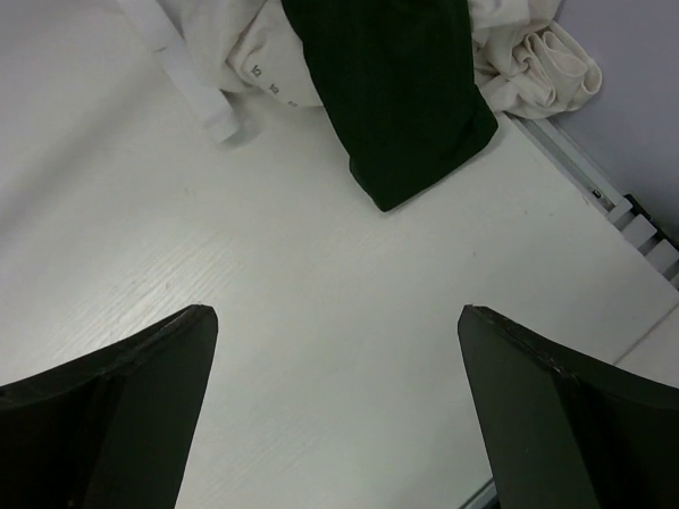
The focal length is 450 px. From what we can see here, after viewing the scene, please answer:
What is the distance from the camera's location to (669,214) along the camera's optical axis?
38.6 centimetres

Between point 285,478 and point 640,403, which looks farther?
point 285,478

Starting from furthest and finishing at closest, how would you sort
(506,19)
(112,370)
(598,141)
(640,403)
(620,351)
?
(598,141)
(620,351)
(506,19)
(112,370)
(640,403)

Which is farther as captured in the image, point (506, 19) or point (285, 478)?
point (285, 478)

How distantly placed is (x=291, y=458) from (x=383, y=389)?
95mm

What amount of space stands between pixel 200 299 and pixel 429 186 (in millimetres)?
215

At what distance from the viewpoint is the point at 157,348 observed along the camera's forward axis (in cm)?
10.3

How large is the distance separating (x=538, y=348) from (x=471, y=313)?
0.123ft

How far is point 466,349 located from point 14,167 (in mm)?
429

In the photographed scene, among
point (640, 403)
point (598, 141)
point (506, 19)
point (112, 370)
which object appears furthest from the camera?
point (598, 141)

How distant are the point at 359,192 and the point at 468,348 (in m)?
0.256

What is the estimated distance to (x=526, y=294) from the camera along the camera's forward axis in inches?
14.59

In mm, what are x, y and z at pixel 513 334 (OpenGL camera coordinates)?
(42, -19, -109)

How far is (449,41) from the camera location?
30.1cm

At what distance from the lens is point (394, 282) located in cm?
37.5

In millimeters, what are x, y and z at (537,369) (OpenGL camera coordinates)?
(40, -23, -90)

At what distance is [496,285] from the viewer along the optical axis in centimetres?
37.2

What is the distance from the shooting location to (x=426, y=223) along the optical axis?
377 millimetres

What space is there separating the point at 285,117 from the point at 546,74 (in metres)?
0.218

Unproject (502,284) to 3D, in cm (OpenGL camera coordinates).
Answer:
(13.5, -2.5, -37.2)

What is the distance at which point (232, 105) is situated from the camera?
1.275ft

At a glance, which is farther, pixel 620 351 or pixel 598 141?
pixel 598 141

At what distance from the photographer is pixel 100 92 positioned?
395 millimetres
